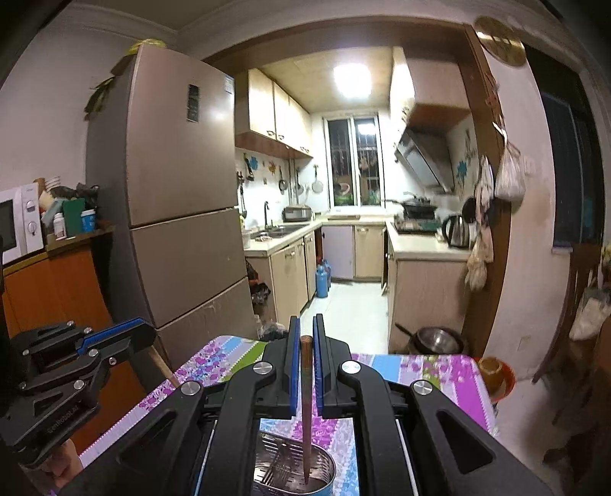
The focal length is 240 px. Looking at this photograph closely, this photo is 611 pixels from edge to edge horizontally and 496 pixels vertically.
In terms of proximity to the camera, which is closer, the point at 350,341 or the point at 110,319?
the point at 110,319

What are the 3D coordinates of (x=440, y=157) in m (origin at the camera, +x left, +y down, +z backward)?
(-1.101, -0.831, -1.535)

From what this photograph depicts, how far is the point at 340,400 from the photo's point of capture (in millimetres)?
69

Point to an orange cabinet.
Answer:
(57, 290)

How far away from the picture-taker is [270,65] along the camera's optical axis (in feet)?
4.895

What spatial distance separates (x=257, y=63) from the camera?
1.129 metres

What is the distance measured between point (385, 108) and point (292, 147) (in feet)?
5.046

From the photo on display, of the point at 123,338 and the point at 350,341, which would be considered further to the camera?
the point at 350,341

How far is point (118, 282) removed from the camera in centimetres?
72.4

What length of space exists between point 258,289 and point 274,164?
72.21 inches

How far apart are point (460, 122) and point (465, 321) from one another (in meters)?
1.356

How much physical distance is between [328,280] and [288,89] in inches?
87.36

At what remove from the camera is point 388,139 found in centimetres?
274.1

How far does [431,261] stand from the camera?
4.014 feet

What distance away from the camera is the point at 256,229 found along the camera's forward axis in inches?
91.82

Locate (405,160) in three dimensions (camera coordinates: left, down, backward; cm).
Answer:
(-118.0, -115.3, -238.5)

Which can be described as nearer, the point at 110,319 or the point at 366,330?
the point at 110,319

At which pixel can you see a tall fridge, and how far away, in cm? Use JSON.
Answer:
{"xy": [172, 214], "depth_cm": 71.5}

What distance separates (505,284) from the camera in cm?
85.0
